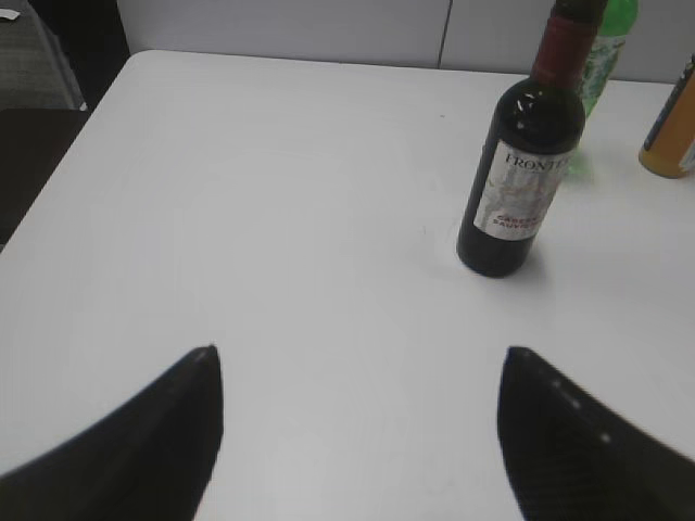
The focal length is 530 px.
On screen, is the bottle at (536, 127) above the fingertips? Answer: Yes.
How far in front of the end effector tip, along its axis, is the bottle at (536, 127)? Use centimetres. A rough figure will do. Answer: I'd say 25 cm.
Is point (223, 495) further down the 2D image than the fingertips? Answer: Yes.
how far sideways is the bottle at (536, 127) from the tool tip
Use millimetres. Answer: Something like 116 mm right.
